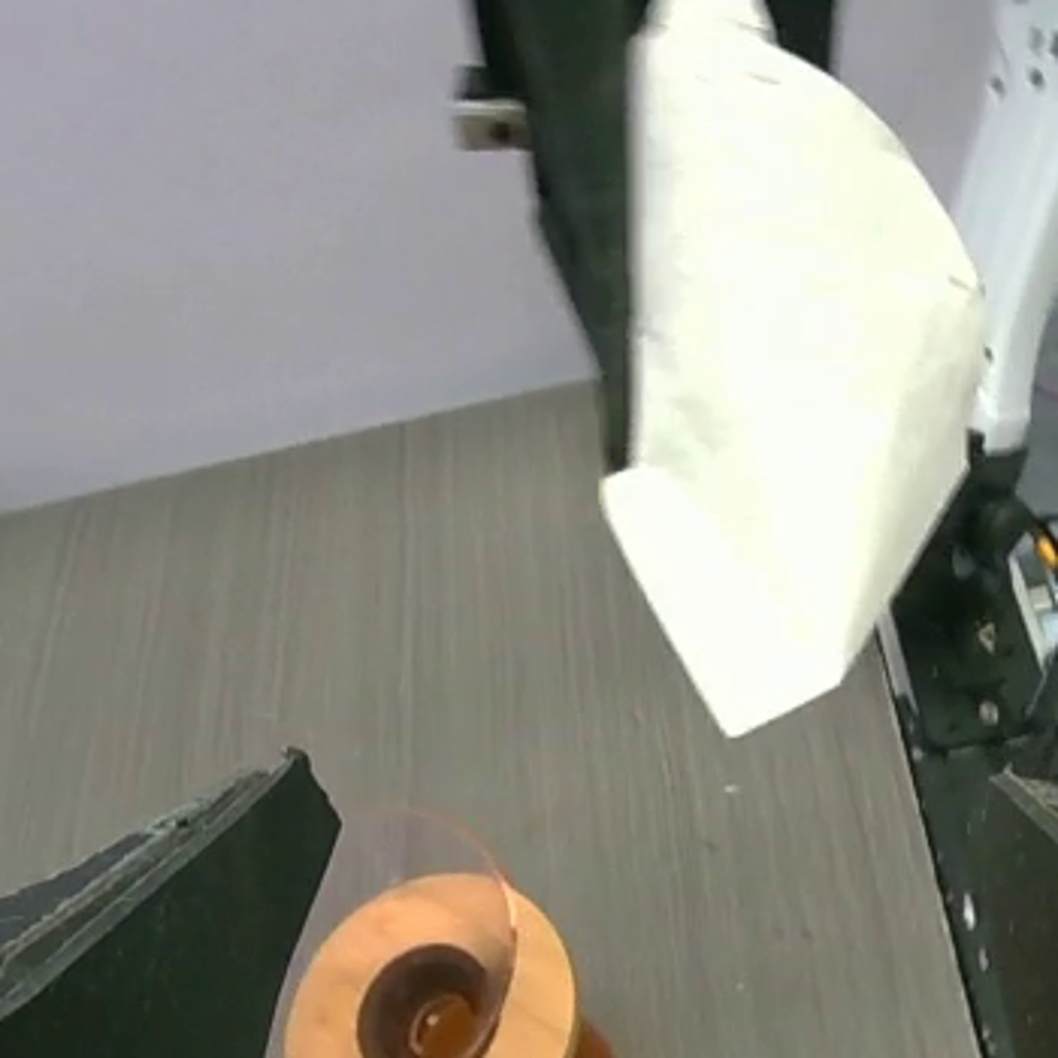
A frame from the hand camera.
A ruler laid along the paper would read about 0.11 meters.
